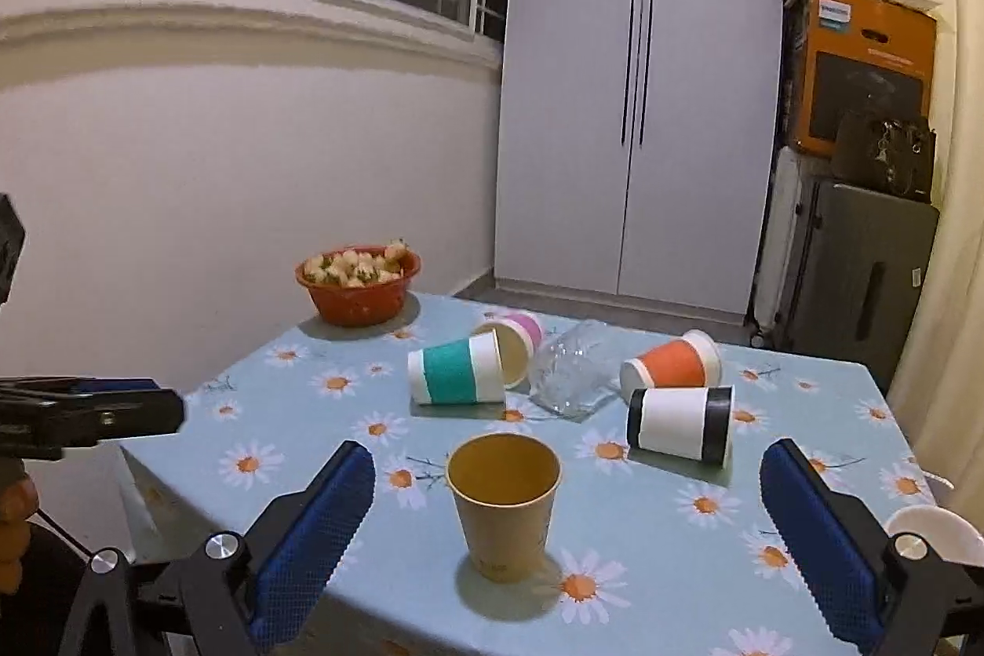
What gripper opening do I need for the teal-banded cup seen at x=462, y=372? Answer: About 6.2 centimetres
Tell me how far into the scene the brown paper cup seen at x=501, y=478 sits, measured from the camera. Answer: About 30.5 centimetres
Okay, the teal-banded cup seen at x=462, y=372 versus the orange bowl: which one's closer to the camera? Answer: The teal-banded cup
